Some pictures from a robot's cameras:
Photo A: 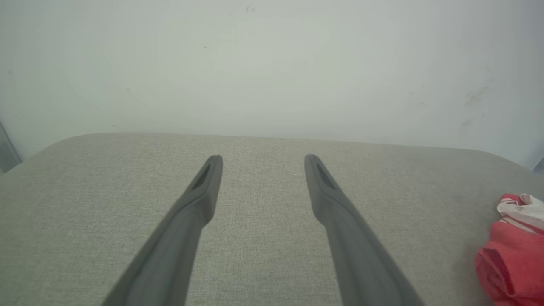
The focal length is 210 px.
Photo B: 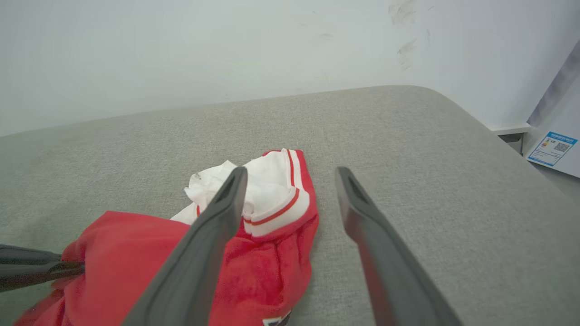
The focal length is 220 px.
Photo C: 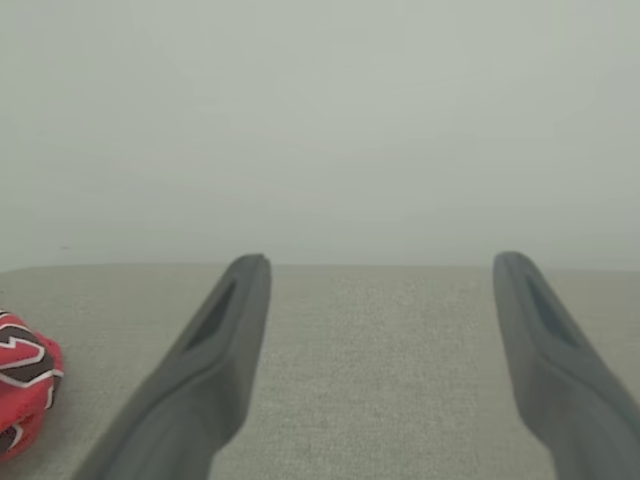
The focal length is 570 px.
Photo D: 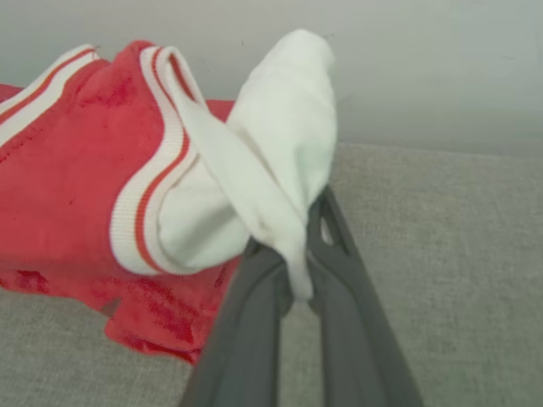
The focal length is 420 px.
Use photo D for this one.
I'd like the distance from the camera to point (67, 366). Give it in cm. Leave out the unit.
15.3
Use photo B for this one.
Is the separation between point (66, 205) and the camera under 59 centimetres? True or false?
True.
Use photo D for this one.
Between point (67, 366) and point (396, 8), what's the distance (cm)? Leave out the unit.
29.2
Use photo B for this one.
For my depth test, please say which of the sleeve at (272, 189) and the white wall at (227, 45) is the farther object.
white wall
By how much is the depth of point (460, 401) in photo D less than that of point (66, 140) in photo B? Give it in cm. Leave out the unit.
24.3
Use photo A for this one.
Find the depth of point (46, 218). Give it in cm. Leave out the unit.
22.5
